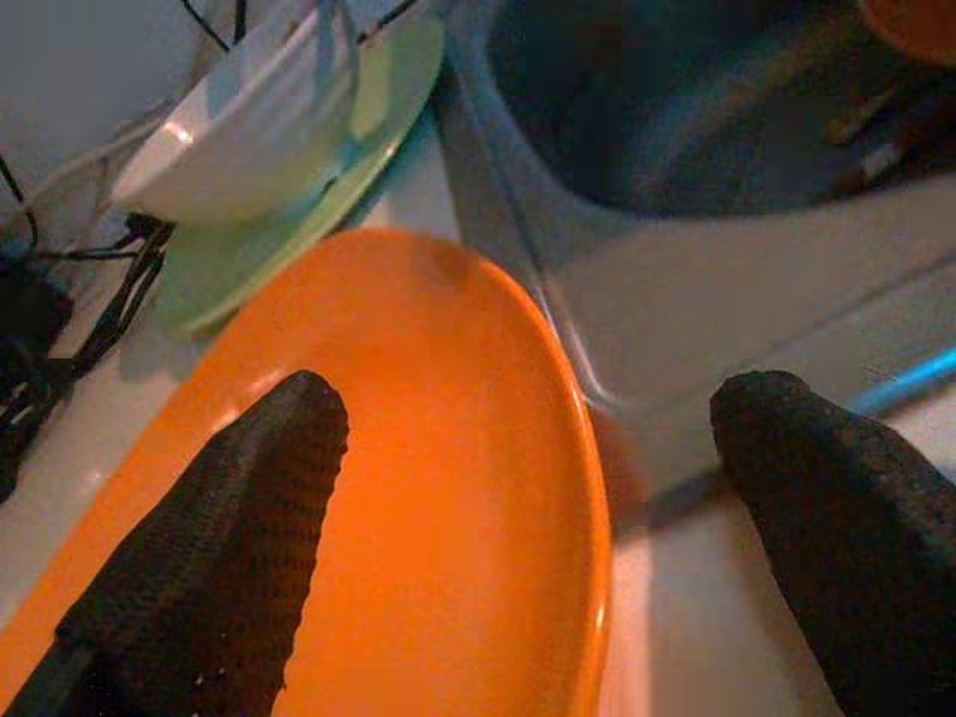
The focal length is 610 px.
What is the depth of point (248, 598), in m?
0.067
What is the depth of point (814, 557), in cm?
7.6
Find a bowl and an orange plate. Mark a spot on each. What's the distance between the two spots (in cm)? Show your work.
Bowl: at (257, 135), depth ≈ 26.8 cm
Orange plate: at (456, 601), depth ≈ 12.9 cm
Difference across the image ≈ 17.8 cm
Depth difference = 26.8 - 12.9 = 13.9 cm
Distance = √(difference across the image² + depth difference²) = √(17.8² + 13.9²) = 22.6 cm
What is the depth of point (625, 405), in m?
0.130
